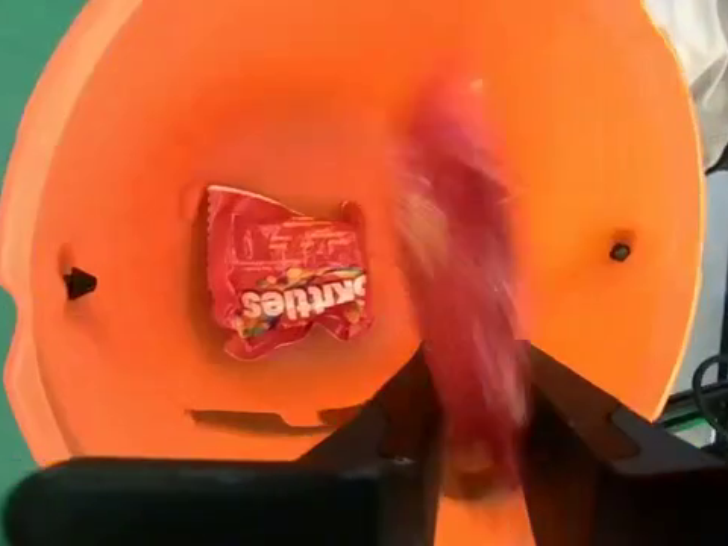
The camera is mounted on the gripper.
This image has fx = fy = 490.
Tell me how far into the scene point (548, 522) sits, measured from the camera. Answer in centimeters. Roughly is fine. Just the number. 7
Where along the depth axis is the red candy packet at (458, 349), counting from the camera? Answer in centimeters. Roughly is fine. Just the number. 8
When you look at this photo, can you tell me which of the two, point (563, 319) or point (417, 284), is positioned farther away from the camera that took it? point (563, 319)
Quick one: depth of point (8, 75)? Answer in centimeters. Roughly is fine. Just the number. 19
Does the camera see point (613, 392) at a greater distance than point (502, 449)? yes
